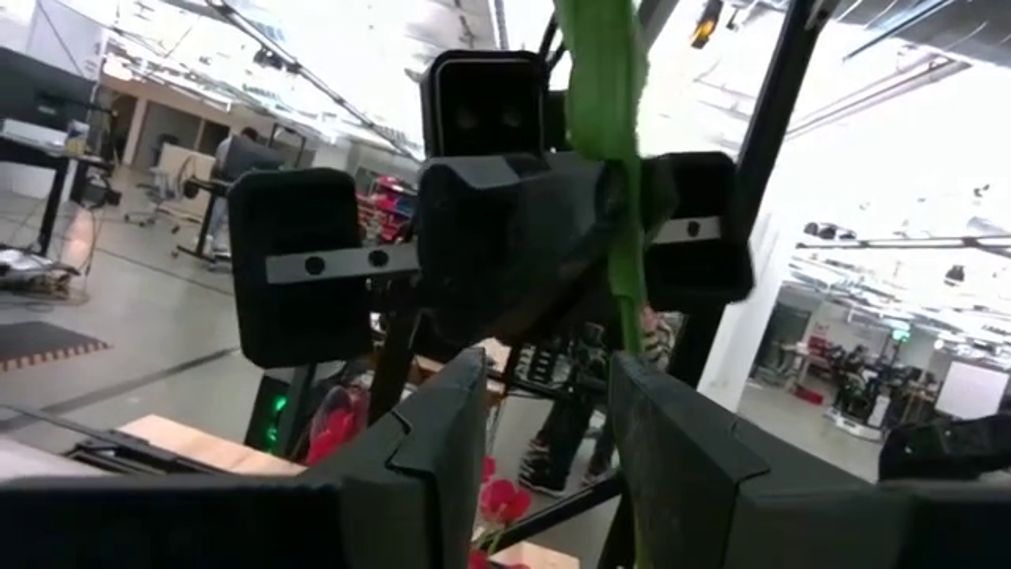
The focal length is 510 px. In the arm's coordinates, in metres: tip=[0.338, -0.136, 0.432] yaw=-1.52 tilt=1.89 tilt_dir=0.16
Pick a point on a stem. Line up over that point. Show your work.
Stem: pixel (608, 143)
Where the gripper would land: (556, 378)
Offset right in the picture ≈ -0.006 m (measured parallel to the ground, though from here the point appears right of the landing spot)
Offset up in the picture ≈ 0.005 m
Picture right, in the arm's axes = (cos(yaw), sin(yaw)) = (cos(-1.52), sin(-1.52)) = (0.051, -0.999)
Picture up, in the arm's axes = (-sin(yaw), cos(yaw)) = (0.999, 0.051)
Move = offset right × picture right + offset up × picture up = -0.006 × (0.051, -0.999) + 0.005 × (0.999, 0.051) = (0.005, 0.006) m
New position = tip + move = (0.338, -0.136) + (0.005, 0.006) = (0.343, -0.130) m
Distance to move = √(0.005² + 0.006²) = 0.008 m
Lined up already (within 0.02 m)? 0.008 < 0.02, so yes
